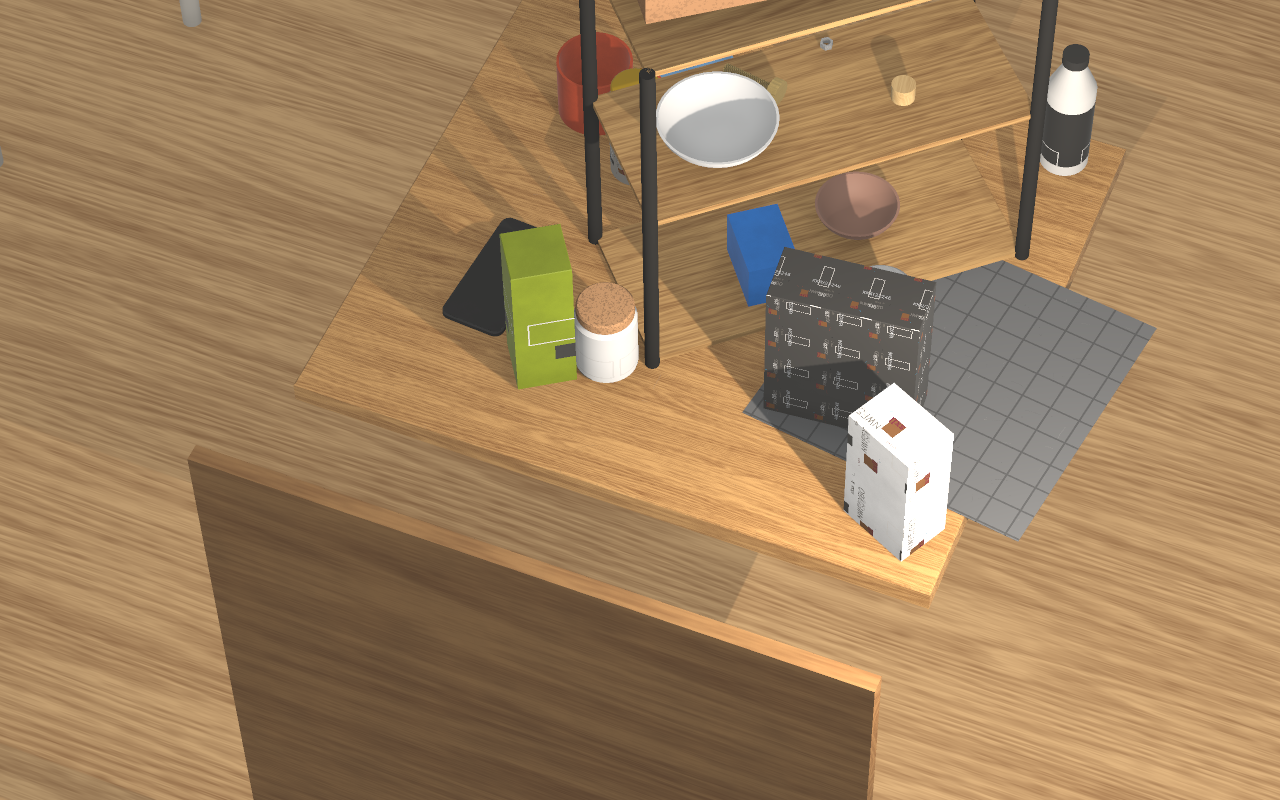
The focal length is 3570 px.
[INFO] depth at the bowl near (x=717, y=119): 3.8 metres
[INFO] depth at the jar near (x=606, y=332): 3.9 metres
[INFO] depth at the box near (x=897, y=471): 3.7 metres
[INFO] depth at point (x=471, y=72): 5.2 metres
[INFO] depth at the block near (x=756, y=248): 4.0 metres
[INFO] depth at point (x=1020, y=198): 4.0 metres
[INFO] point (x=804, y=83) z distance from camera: 3.9 metres
